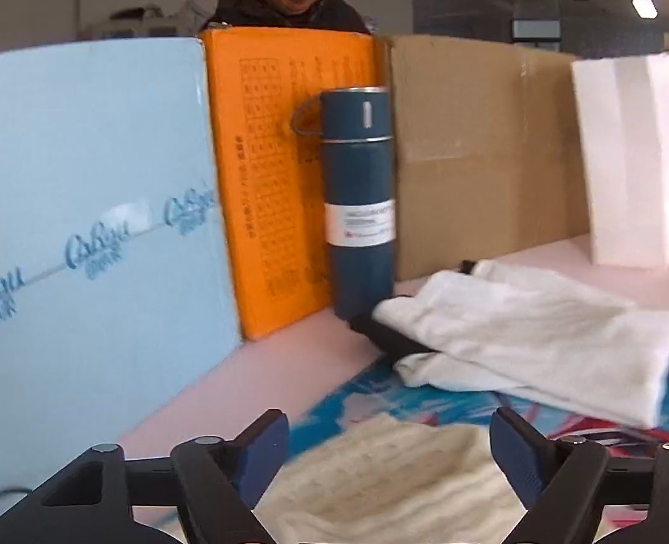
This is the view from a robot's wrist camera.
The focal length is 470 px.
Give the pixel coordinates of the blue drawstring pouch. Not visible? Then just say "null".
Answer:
null
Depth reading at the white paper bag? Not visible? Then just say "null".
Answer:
0.464 m
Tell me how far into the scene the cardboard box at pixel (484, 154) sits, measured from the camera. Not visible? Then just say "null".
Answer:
0.533 m
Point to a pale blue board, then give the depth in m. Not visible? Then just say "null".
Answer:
(44, 223), 0.250 m
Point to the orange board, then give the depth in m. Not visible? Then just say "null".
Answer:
(276, 173), 0.423 m
